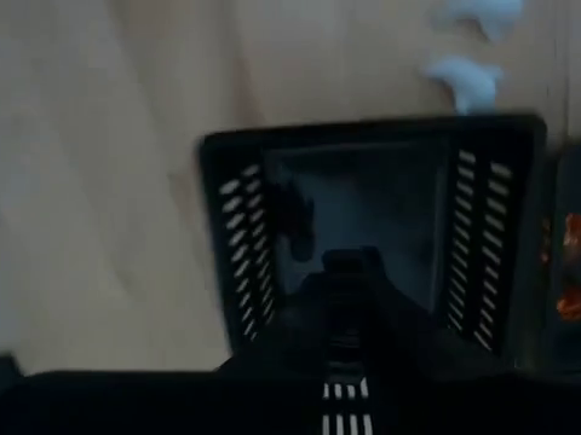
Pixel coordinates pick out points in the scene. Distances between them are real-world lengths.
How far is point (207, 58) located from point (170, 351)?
0.155 meters

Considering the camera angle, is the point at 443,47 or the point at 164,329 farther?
the point at 164,329

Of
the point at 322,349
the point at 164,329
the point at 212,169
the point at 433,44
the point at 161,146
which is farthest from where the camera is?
the point at 164,329

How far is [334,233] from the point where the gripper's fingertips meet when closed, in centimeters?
8.1

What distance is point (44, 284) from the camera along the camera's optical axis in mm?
210

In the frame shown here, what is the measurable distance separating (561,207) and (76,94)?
221 mm

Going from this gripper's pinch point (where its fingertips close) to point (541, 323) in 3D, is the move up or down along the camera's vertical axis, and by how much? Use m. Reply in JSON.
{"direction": "down", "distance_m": 0.035}

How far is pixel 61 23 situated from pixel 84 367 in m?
0.180

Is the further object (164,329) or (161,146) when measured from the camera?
(164,329)

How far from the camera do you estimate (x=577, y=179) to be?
17.0 centimetres

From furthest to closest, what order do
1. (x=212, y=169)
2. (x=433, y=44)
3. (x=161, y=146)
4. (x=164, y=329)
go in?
1. (x=164, y=329)
2. (x=161, y=146)
3. (x=433, y=44)
4. (x=212, y=169)

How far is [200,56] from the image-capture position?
0.165 meters

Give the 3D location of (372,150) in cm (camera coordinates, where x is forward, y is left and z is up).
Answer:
(17.1, -3.6, 2.9)

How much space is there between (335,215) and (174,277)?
8.8 centimetres

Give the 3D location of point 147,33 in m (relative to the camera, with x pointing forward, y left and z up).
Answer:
(0.163, 0.059, 0.076)

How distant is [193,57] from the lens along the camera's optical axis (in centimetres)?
16.5

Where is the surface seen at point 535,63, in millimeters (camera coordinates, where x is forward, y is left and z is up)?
(156, -100, 63)

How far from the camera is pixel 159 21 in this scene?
161 mm

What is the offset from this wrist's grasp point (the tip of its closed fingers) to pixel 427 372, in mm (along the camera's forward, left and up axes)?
(-49, -7, -5)

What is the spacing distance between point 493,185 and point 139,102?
149 millimetres

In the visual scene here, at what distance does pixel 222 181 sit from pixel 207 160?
0.011 metres

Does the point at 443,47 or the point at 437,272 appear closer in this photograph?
the point at 443,47

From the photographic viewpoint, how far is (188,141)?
178 mm

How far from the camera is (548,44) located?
15.3 cm

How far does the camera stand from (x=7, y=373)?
9.00 inches

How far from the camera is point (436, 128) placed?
0.125 meters

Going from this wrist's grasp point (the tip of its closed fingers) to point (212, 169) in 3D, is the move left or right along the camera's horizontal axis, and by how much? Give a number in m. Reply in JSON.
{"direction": "left", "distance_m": 0.039}
